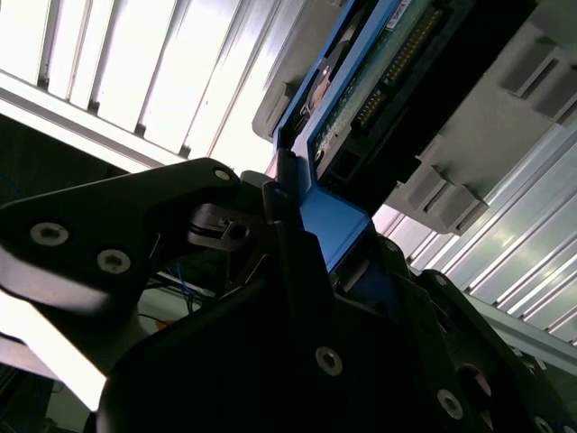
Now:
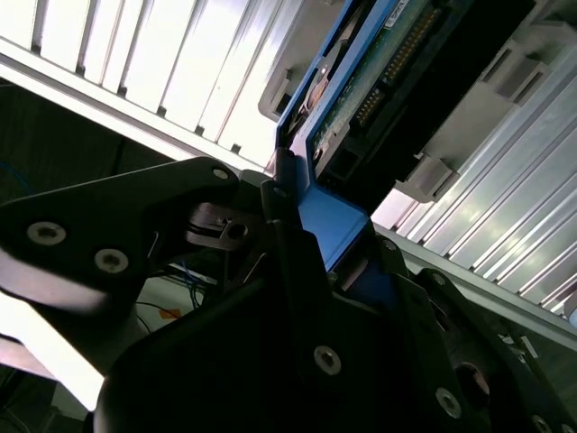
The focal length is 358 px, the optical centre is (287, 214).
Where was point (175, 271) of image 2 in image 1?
[172, 282]
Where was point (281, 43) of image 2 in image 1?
[280, 49]
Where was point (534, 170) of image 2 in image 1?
[573, 196]
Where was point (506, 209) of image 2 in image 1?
[537, 240]
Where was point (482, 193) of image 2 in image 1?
[514, 219]
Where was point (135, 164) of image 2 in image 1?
hidden
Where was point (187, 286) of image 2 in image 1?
[184, 297]
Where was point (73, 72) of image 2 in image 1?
[34, 85]
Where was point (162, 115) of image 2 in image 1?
[141, 135]
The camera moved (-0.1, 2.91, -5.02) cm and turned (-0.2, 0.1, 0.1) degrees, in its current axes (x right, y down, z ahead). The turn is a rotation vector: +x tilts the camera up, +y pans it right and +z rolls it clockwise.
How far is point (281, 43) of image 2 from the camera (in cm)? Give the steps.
In image 1: (280, 49)
Lens distortion: small
Corrected for the turn = (280, 49) rotated by (0.2, -0.1, -0.1) degrees = (279, 47)
Parallax in y = 47 − 43 = 4 px, too small to triangulate
Depth by eye ≈ 31.4 cm
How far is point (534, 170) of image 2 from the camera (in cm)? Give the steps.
In image 1: (573, 196)
Lens distortion: small
Corrected for the turn = (573, 196) rotated by (0.2, -0.1, -0.1) degrees = (572, 194)
Parallax in x = 572 − 534 = 38 px
Pixels from centre = 572 − 287 = 285 px
Depth = (focal length × move right − pixels from centre × move ahead) ÷ parallax = (358 × (-0.1) − 285 × (-5.02)) ÷ 38 = (-35.8 − (-1430.7)) ÷ 38 = 1394.9 ÷ 38 = 36.7 cm
